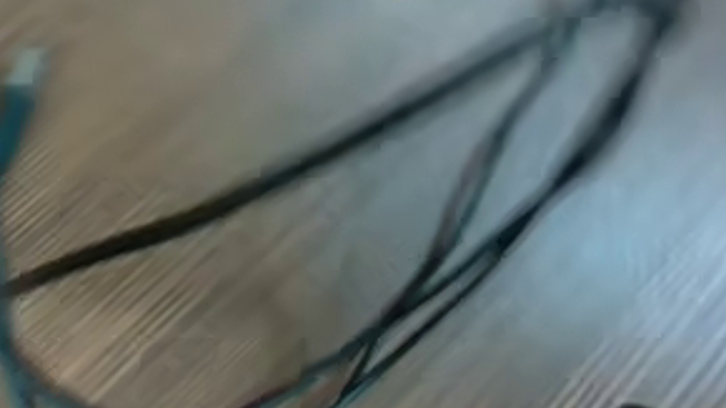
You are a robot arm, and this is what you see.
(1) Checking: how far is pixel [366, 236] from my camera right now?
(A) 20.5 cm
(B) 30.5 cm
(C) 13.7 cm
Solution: B
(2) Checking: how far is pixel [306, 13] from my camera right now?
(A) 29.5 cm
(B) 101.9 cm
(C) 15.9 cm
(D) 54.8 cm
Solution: A
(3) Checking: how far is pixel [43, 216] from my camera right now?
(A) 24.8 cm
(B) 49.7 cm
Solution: A
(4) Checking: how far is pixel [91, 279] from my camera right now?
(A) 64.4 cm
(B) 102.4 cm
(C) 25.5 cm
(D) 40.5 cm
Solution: C
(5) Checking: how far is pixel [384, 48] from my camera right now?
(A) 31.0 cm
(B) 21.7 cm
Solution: A
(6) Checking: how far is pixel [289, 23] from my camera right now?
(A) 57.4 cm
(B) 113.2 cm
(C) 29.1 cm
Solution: C
